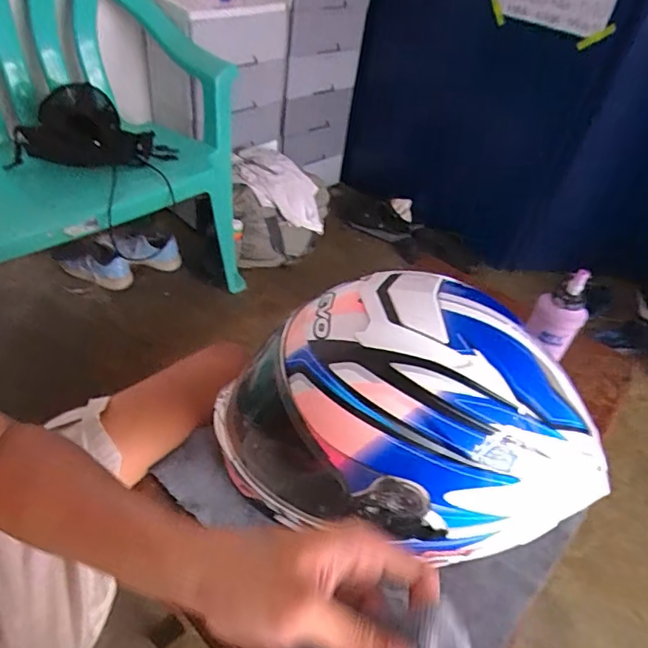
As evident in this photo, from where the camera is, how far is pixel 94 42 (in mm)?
1237

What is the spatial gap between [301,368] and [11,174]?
1020 mm

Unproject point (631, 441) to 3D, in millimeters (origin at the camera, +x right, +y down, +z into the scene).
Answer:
(802, 307, 1326)

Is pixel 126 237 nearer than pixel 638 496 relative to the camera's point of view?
No

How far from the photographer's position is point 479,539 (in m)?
0.416

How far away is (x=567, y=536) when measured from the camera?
0.573 meters

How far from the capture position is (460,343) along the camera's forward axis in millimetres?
396

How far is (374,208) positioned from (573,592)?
49.42 inches

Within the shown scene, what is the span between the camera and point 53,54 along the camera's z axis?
3.923 feet

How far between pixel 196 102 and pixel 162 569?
128.3 centimetres

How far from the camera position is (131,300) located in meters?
1.440

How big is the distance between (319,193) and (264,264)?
32.3cm

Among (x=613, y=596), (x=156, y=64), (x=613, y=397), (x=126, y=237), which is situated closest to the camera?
(x=613, y=397)

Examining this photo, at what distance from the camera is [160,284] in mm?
1542

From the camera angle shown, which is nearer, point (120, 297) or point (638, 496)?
point (638, 496)

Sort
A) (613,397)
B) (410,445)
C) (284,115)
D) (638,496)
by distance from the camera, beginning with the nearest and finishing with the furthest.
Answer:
(410,445), (613,397), (638,496), (284,115)

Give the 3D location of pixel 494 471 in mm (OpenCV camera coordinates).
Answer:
(130, 112, 385)

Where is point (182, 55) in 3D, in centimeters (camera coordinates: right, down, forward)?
(-34.3, -65.1, 121.5)

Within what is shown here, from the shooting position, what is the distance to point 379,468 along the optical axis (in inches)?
15.27

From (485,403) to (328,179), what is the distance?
165.4cm

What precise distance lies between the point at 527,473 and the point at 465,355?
0.339 feet

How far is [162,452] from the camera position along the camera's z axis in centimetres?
57.7
